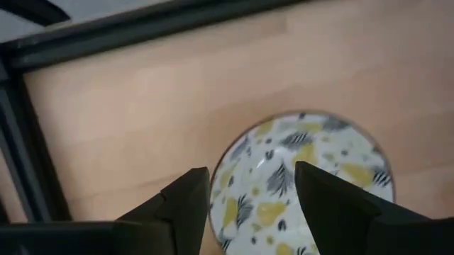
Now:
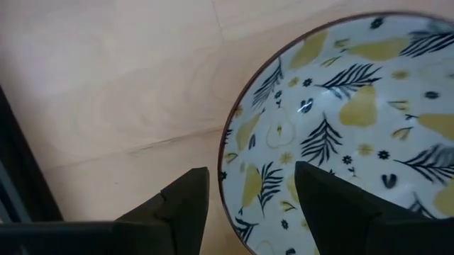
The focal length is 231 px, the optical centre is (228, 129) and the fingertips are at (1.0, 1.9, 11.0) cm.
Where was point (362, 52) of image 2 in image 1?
[299, 127]
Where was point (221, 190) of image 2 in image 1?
[209, 215]
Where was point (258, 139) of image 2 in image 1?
[235, 178]
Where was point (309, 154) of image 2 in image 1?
[272, 188]
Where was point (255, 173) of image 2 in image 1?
[232, 203]
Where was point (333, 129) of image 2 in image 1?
[288, 171]
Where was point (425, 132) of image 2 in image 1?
[345, 176]
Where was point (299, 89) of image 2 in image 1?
[263, 145]
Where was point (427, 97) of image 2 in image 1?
[342, 154]
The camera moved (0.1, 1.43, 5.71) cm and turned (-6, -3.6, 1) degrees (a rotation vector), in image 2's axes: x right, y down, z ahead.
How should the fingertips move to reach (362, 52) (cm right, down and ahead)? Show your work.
In image 1: (299, 127)
Lens distortion: small
Corrected for the turn = (299, 127) rotated by (6, 3.6, -1) degrees = (316, 101)
Parallax in y = 101 - 52 = 49 px
Pixels from centre = 101 - 129 = -28 px
Depth = (focal length * move down - pixels from centre * move ahead) / parallax = (231 * 1.43 - (-28) * 5.71) / 49 = (330.33 - (-159.88)) / 49 = 490.21 / 49 = 10.0 cm
Right of the camera = (x - centre x) * depth / focal length = (362 - 228) * 10.0 / 231 = 5.8 cm
Down from the camera = (y - centre y) * depth / focal length = (52 - 129) * 10.0 / 231 = -3.3 cm
Offset = (right, down, depth) - fingertips = (5.8, -3.3, 10.0) - (1.0, 1.9, 11.0) = (4.8, -5.2, -1.0) cm
Is that point where the fingertips would close? no
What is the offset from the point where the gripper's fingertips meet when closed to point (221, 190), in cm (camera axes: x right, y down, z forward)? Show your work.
In image 1: (209, 215)
Lens distortion: small
Corrected for the turn = (209, 215) rotated by (6, 3.6, -1) degrees = (225, 188)
Parallax in x = 225 - 221 = 4 px, too small to triangulate
Estimated depth ~ 9.7 cm
Right of the camera = (x - centre x) * depth / focal length = (221 - 228) * 9.7 / 231 = -0.3 cm
Down from the camera = (y - centre y) * depth / focal length = (190 - 129) * 9.7 / 231 = 2.6 cm
Offset = (right, down, depth) - fingertips = (-0.3, 2.6, 9.7) - (1.0, 1.9, 11.0) = (-1.3, 0.7, -1.3) cm
Is that point where the fingertips would close? yes
